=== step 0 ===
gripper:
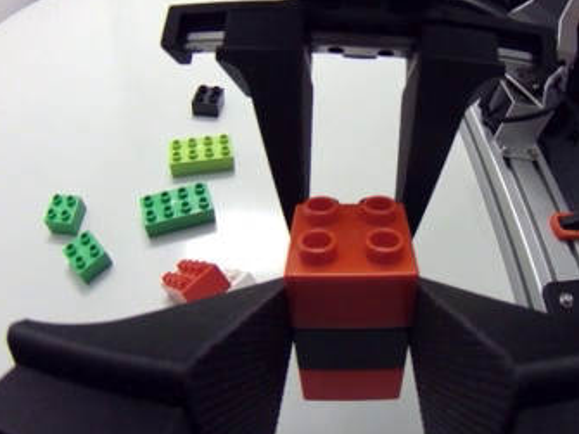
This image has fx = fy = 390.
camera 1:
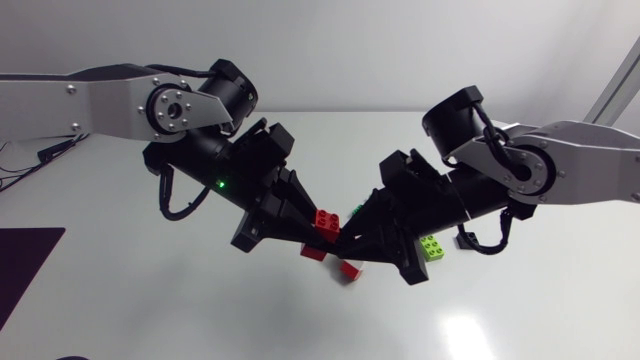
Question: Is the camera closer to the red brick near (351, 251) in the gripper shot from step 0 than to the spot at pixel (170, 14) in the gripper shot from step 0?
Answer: yes

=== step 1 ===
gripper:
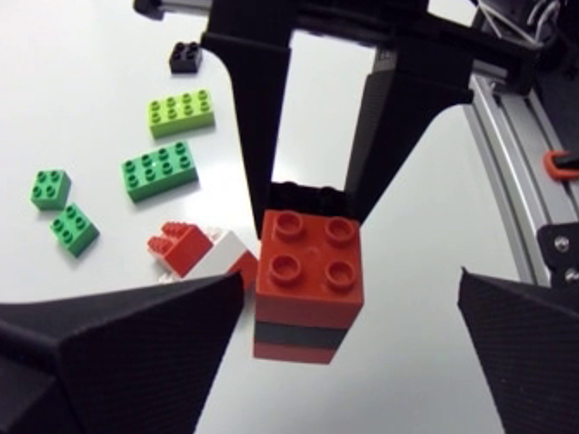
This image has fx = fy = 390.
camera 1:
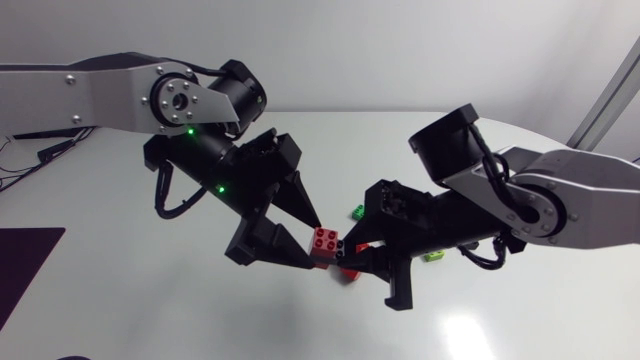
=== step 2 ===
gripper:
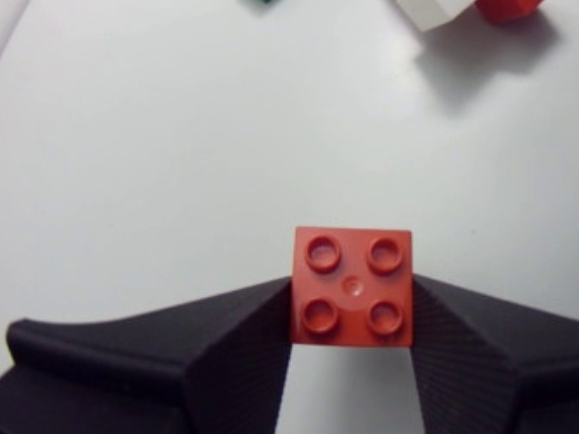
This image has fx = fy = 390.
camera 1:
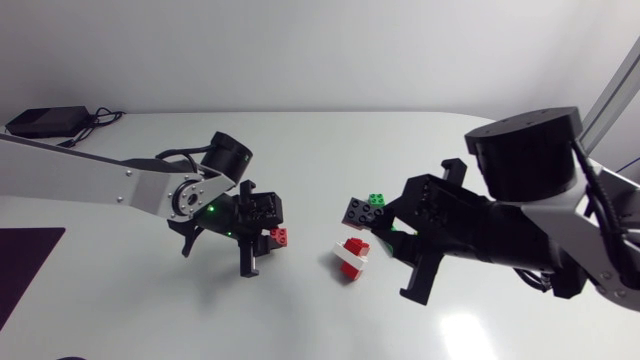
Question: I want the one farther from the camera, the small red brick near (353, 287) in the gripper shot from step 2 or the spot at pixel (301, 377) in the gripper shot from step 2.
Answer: spot at pixel (301, 377) in the gripper shot from step 2

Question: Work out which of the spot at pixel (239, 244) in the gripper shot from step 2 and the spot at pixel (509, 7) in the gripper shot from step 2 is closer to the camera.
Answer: spot at pixel (509, 7) in the gripper shot from step 2

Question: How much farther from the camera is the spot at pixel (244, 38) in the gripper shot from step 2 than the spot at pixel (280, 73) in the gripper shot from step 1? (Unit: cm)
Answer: 8.9

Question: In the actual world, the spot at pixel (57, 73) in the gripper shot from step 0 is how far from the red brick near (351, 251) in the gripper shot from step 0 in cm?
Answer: 54.9

